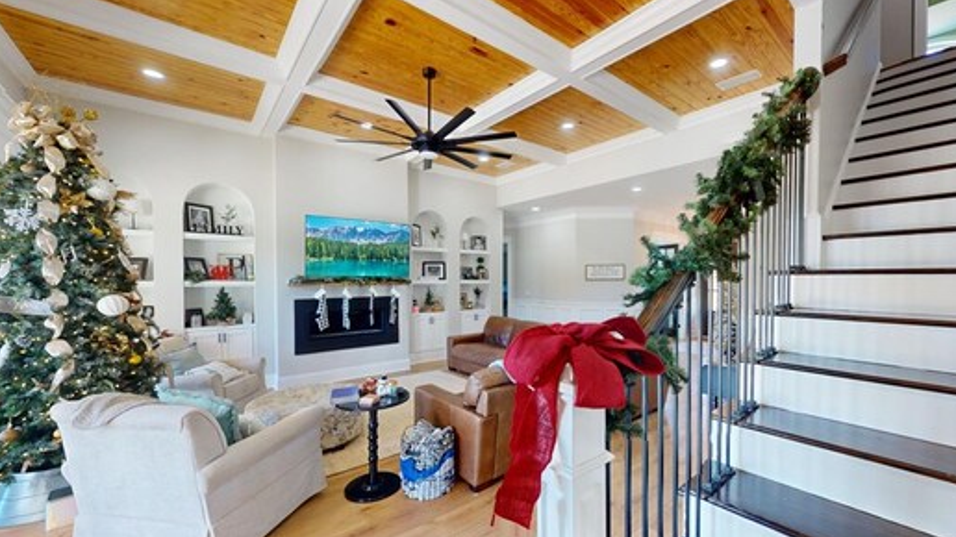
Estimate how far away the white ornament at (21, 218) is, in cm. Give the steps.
Edge pixels: (4, 219), (38, 220)
Actual span: about 19.4 cm
Apparent span = sqrt((38 - 4)^2 + (220 - 219)^2) = 34 px
Focal length: about 400 px
Depth = focal length * actual span / apparent span = 400 * 19.4 / 34 = 228.2 cm
